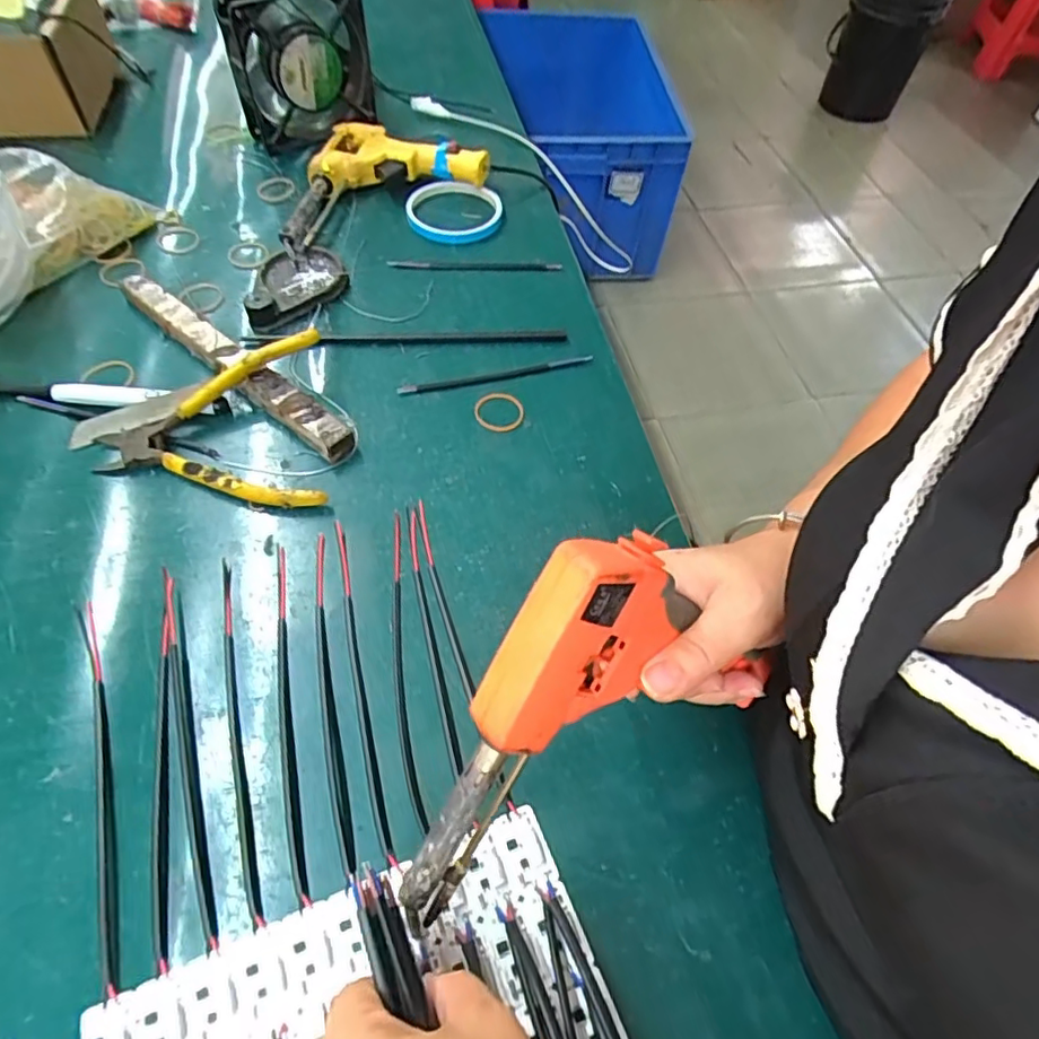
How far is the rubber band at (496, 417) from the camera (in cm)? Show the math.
Edges: (473, 413), (525, 413)
Actual size across the line of sight ≈ 3.7 cm
Size in pixels = 525 − 473 = 52 px
Focal length ≈ 650 px
Distance = focal length × actual size ÷ size in pixels = 650 × 3.7 ÷ 52 = 46.2 cm
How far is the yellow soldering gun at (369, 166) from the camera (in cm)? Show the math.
Edges: (280, 235), (489, 154)
Actual size across the line of sight ≈ 19.6 cm
Size in pixels = √((489 − 280)² + (235 − 154)²) = 224 px
Distance = focal length × actual size ÷ size in pixels = 650 × 19.6 ÷ 224 = 56.9 cm
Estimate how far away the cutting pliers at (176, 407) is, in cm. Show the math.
Edges: (70, 447), (319, 334)
Actual size across the line of sight ≈ 17.8 cm
Size in pixels = √((319 − 70)² + (447 − 334)²) = 273 px
Distance = focal length × actual size ÷ size in pixels = 650 × 17.8 ÷ 273 = 42.4 cm
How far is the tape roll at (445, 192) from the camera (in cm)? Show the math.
Edges: (405, 212), (503, 212)
Actual size across the line of sight ≈ 9.0 cm
Size in pixels = 503 − 405 = 98 px
Distance = focal length × actual size ÷ size in pixels = 650 × 9.0 ÷ 98 = 59.7 cm
